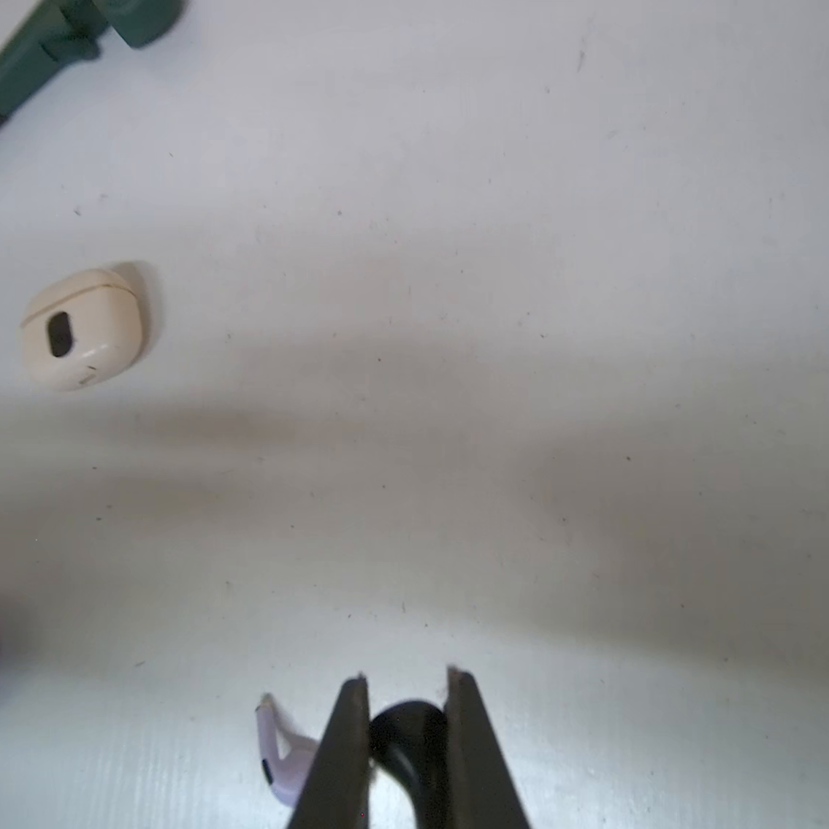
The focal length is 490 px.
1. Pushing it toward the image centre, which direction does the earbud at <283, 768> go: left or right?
right
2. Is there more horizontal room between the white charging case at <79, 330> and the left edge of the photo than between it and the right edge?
no
